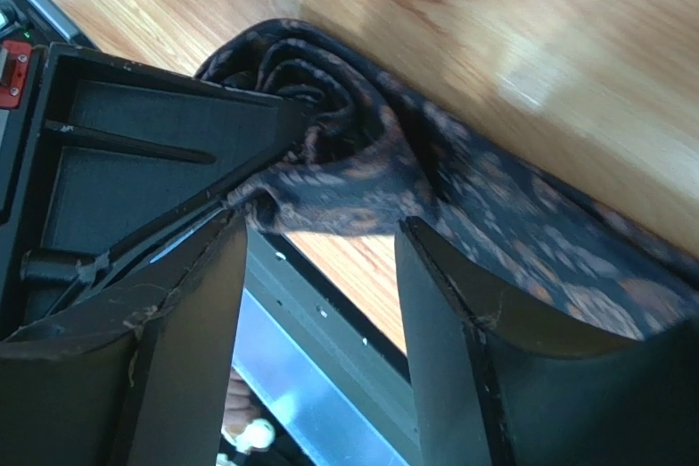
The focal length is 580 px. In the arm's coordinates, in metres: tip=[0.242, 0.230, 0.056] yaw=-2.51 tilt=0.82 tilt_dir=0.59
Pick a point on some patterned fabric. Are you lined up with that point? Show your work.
Patterned fabric: pixel (391, 162)
Spot straight below the gripper: (365, 185)
Gap right in the picture ≈ 0.001 m
Gap up in the picture ≈ 0.005 m
Picture right, in the arm's axes = (cos(yaw), sin(yaw)) = (cos(-2.51), sin(-2.51)) = (-0.807, -0.590)
Picture up, in the arm's axes = (-sin(yaw), cos(yaw)) = (0.590, -0.807)
Move = gap right × picture right + gap up × picture up = 0.001 × (-0.807, -0.590) + 0.005 × (0.590, -0.807) = (0.002, -0.005) m
New position = tip + move = (0.242, 0.230) + (0.002, -0.005) = (0.244, 0.225) m
Distance to move = √(0.002² + (-0.005)²) = 0.005 m
Lined up (within 0.02 m)? 0.005 < 0.02, so yes
